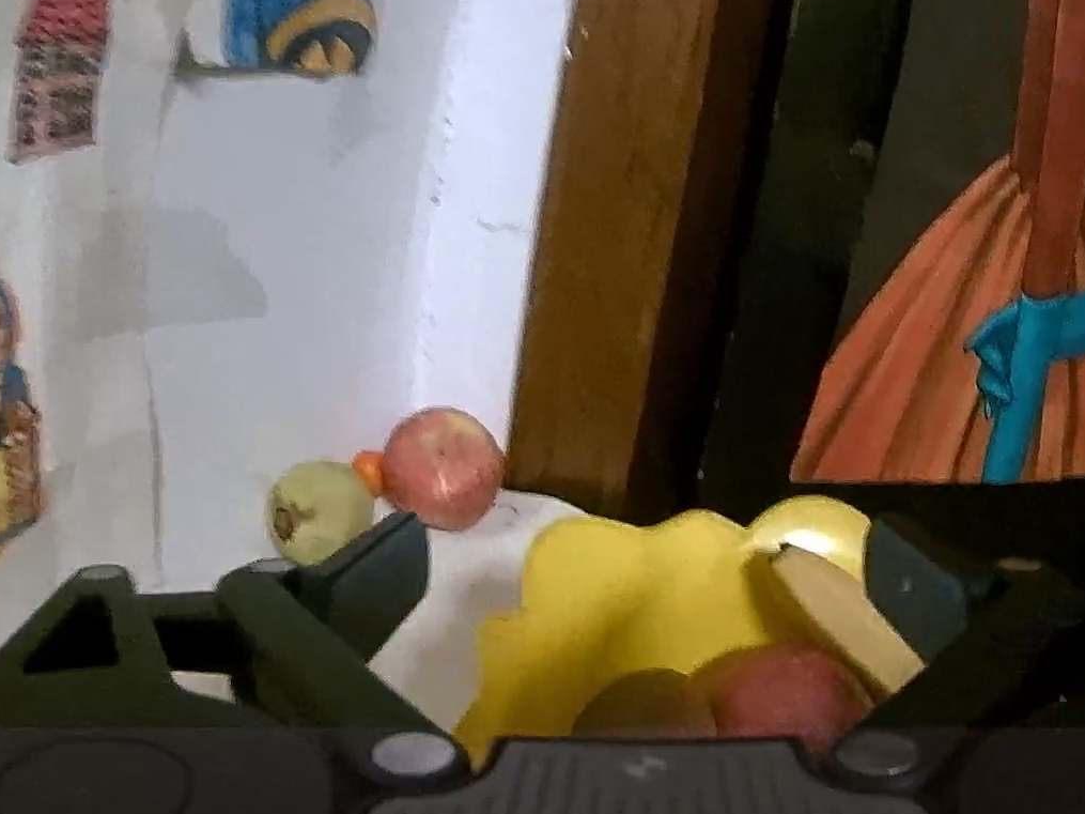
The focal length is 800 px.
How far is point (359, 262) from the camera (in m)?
0.393
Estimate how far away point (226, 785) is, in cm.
5.0
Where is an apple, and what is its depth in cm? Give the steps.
Position in the image: (439, 465)
Opposite edges: (389, 436), (495, 497)
Span in the image = √((495 - 389)² + (497 - 436)²) = 122 px
Real span ≈ 6.6 cm
Depth = focal length × real span / span in the image = 800 × 6.6 / 122 = 43.3 cm
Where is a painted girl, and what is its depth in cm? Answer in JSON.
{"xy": [1027, 339], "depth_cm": 76.9}
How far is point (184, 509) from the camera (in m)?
0.291
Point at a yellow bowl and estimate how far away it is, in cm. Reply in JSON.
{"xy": [618, 600], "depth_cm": 25.9}
